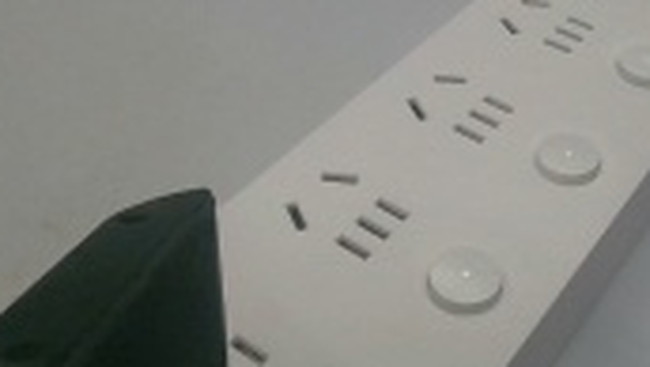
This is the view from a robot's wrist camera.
Which one is closer up, the spot at [149, 240] or the spot at [470, 357]? Return JSON.
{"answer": "spot at [149, 240]"}
Is it the case that the spot at [519, 96] lies farther from the camera than the spot at [557, 228]? Return JSON.
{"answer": true}
What is the distance between the spot at [519, 96] and the strip seen at [474, 240], measured point to point in millimeters? Return JSON.
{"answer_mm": 47}
